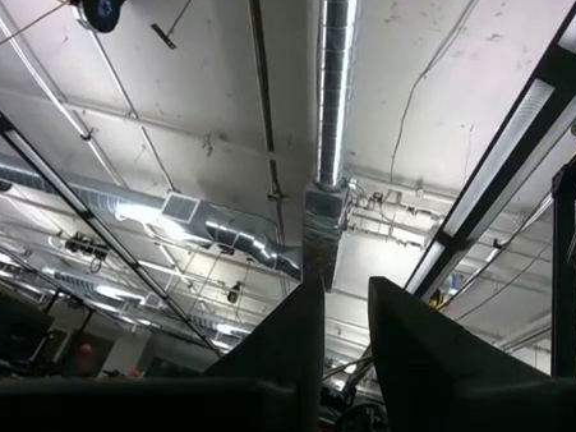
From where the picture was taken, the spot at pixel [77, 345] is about 5.00 meters away.
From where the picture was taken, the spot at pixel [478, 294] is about 3.61 meters away.
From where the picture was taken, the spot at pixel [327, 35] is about 1.82 meters away.
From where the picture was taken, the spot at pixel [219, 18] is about 2.14 meters away.
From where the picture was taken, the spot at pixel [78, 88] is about 2.89 meters away.
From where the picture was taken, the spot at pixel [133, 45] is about 2.46 meters away.
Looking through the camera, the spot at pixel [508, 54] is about 1.86 meters away.
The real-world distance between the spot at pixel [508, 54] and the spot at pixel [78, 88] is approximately 2.66 meters.
